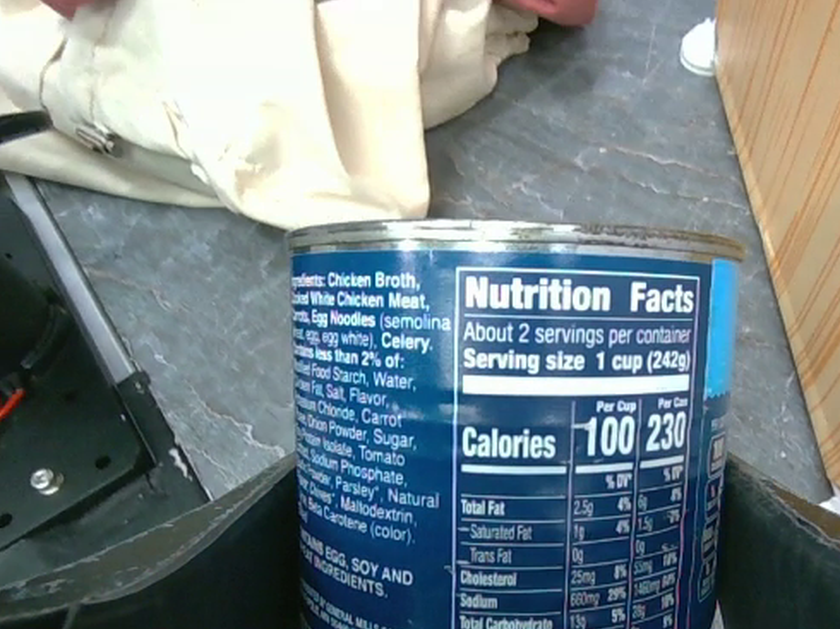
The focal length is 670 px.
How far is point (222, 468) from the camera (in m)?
0.28
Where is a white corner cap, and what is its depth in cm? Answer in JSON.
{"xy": [700, 41], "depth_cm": 39.2}
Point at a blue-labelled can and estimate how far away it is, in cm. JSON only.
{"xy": [513, 384], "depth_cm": 8.9}
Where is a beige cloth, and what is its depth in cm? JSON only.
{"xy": [297, 95], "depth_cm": 28.5}
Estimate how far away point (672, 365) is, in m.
0.10
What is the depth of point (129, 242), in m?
0.34
